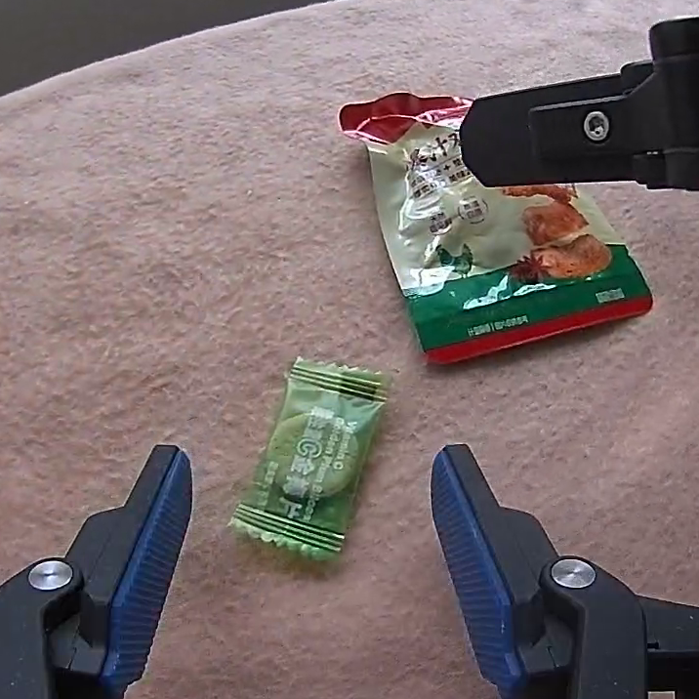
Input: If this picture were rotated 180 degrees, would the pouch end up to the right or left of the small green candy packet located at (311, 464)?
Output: left
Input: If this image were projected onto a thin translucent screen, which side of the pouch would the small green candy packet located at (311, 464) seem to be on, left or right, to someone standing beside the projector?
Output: left
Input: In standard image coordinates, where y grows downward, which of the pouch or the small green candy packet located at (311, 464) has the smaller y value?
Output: the pouch
